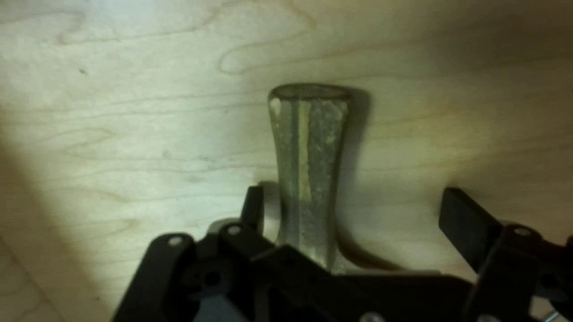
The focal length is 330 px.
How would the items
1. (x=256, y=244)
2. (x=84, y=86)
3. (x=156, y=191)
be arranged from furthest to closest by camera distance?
(x=156, y=191) → (x=84, y=86) → (x=256, y=244)

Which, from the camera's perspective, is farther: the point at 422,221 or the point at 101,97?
the point at 422,221

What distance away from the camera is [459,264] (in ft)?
0.588

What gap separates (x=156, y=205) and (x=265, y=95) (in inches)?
3.21

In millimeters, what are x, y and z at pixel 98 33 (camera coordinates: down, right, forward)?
(-50, -74, 127)

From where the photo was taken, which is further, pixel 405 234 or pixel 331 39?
pixel 405 234

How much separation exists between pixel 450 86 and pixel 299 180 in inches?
2.82

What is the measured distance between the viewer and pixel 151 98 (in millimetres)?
139

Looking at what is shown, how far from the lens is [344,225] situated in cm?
16.9

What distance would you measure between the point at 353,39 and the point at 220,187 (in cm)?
9.0

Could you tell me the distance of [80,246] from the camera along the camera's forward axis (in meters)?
0.181

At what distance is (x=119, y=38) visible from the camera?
5.02 inches

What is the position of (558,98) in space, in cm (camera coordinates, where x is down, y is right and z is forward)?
(-2.6, 10.9, 13.3)

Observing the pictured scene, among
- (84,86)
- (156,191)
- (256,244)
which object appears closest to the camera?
(256,244)

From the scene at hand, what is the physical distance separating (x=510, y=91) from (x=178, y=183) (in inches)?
5.93

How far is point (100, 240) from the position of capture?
0.179m

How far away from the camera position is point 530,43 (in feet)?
0.404

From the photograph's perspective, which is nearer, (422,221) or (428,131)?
(428,131)

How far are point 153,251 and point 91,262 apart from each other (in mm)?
114

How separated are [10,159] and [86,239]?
53mm

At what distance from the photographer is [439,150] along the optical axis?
0.146m

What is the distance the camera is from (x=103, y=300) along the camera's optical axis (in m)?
0.201

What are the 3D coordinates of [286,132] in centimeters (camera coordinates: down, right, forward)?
(-1.2, -0.1, 12.9)
